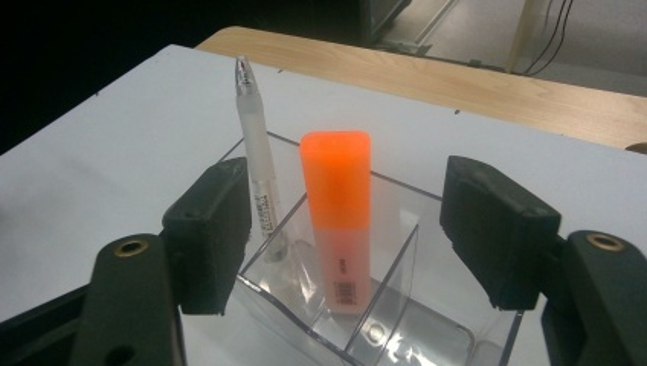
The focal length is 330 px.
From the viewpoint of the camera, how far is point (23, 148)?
35.9 centimetres

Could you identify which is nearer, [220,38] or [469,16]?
[220,38]

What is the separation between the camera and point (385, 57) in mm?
405

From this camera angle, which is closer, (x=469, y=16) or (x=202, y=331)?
(x=202, y=331)

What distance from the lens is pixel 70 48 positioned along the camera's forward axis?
61.2cm

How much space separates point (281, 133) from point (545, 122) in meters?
0.240

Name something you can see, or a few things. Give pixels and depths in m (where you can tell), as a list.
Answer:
- clear organizer (397, 321)
- orange highlighter (336, 206): 0.126 m
- white pen (254, 174)

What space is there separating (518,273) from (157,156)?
0.317 metres

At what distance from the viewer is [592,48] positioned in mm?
1416

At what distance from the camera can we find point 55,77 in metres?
0.589

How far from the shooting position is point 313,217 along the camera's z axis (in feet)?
0.439

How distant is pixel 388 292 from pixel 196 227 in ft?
0.294

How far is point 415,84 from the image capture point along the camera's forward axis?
0.360 meters

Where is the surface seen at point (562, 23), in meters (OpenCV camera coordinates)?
(1.104, -0.736, 1.520)

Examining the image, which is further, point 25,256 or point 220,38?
point 220,38

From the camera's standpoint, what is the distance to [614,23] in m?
1.512

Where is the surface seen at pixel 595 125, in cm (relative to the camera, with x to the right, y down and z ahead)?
(23.8, -5.0, 28.7)

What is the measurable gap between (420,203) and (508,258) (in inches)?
2.04
